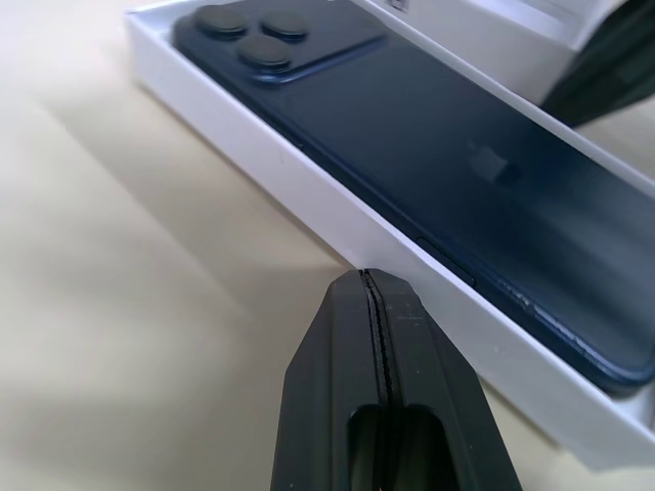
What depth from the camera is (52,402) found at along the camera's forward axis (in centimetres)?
8.4

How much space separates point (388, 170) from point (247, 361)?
2.22 inches

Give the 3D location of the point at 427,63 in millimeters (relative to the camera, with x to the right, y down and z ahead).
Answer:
(33, -62, 134)

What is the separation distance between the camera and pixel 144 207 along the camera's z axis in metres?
0.111

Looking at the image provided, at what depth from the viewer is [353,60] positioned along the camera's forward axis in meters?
0.122

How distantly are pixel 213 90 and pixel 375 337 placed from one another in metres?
0.078

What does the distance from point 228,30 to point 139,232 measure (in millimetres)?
62

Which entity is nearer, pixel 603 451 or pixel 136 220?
pixel 603 451

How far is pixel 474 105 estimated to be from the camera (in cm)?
12.7

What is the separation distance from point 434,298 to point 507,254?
0.019 metres

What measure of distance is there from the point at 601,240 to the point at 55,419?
0.430 feet

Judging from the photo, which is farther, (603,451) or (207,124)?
(207,124)

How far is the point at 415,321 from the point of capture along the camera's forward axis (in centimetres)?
7.0

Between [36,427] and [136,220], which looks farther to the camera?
[136,220]

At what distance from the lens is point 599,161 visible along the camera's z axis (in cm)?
12.4

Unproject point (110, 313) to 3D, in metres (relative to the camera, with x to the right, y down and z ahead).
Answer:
(-0.052, 0.015, 0.095)

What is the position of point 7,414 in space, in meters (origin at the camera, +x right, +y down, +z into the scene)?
(-0.066, 0.034, 0.082)

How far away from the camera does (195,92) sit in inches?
4.36

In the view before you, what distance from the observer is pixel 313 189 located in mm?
99

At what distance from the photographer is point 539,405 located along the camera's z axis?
8.8 cm

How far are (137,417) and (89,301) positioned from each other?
1.22 inches
